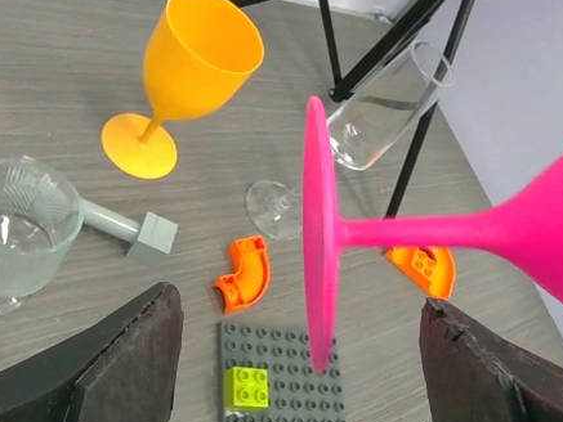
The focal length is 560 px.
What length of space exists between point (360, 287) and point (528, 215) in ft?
1.570

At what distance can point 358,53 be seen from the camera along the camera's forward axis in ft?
2.877

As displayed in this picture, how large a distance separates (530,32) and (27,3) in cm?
69.3

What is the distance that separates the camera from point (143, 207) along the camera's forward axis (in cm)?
52.5

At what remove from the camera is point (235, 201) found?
58.8 cm

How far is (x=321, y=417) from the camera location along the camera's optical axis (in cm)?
50.0

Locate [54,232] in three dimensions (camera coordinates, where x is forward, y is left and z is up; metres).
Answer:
(0.370, 0.147, -0.014)

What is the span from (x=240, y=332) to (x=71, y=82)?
0.954 ft

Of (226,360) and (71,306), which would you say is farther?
(226,360)

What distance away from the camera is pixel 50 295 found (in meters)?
0.439

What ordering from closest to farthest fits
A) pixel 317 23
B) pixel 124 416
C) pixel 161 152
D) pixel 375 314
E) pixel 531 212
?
pixel 124 416, pixel 531 212, pixel 161 152, pixel 375 314, pixel 317 23

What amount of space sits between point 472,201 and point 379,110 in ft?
1.444

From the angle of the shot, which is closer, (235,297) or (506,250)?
(506,250)

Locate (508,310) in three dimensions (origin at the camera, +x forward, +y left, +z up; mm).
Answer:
(757, -319, -140)

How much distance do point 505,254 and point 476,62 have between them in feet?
2.757

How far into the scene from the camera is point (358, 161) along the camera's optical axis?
0.518 meters

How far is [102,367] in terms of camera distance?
91 mm

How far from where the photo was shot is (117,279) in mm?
475

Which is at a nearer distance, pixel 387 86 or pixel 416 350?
pixel 387 86

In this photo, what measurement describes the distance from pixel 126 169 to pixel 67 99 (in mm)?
87

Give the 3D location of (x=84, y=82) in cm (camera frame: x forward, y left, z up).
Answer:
(56.1, 19.2, 12.5)

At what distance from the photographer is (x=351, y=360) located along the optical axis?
0.563 metres

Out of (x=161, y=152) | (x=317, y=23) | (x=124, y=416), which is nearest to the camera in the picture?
(x=124, y=416)
